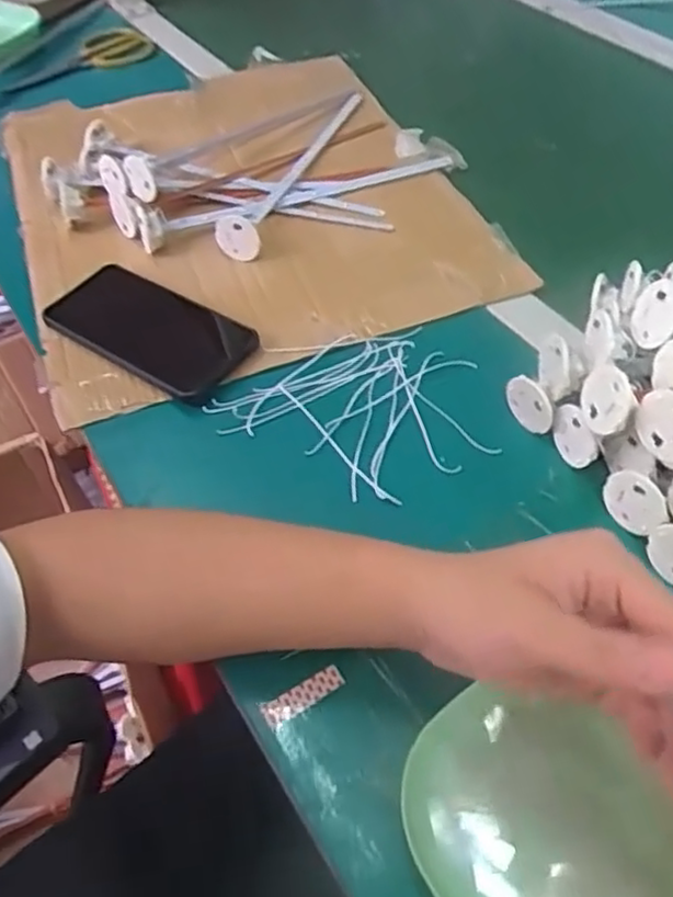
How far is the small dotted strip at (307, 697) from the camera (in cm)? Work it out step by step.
Edge pixels: (264, 719), (340, 672)
Actual size across the line of sight ~ 4.7 cm
Size in pixels = sqrt((340 - 264)**2 + (719 - 672)**2) = 89 px
Focal length ~ 720 px
Depth = focal length * actual size / size in pixels = 720 * 4.7 / 89 = 38.0 cm
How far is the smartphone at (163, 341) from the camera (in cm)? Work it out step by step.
Edge pixels: (67, 293), (232, 372)
Actual size across the line of sight ~ 13.8 cm
Size in pixels = sqrt((232 - 67)**2 + (372 - 293)**2) = 183 px
Depth = focal length * actual size / size in pixels = 720 * 13.8 / 183 = 54.3 cm
